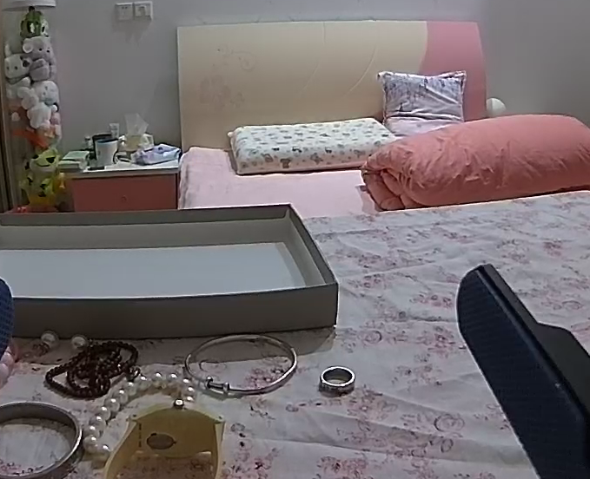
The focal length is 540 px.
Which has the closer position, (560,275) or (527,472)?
(527,472)

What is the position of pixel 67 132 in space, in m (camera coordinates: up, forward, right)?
(0.466, 2.268, -1.041)

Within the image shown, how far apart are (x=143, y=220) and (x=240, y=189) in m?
1.27

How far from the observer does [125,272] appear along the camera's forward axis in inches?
18.84

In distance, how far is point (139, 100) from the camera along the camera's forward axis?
2286 mm

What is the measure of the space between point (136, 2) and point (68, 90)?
516 millimetres

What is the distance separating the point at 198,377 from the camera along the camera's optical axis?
32.6 centimetres

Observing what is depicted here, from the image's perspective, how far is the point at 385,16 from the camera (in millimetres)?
2360

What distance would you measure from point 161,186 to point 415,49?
132.4 centimetres

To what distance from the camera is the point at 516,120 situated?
4.959ft

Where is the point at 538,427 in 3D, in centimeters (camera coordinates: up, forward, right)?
(-3.3, 8.0, 4.1)

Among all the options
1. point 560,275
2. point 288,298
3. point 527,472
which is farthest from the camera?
point 560,275

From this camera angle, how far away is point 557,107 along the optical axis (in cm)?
267.4

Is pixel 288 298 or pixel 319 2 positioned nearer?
pixel 288 298

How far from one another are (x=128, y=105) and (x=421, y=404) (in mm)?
2258

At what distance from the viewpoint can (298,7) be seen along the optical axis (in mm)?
2280

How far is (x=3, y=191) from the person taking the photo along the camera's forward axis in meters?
2.24

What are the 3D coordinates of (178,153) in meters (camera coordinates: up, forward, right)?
(0.362, 2.219, -0.493)

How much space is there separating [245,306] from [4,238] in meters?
0.31

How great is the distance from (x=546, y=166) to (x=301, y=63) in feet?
4.33

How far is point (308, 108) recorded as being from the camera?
2.35m

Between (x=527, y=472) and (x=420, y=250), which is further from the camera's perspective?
(x=420, y=250)

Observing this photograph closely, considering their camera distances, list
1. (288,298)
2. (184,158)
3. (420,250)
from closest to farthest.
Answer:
(288,298), (420,250), (184,158)
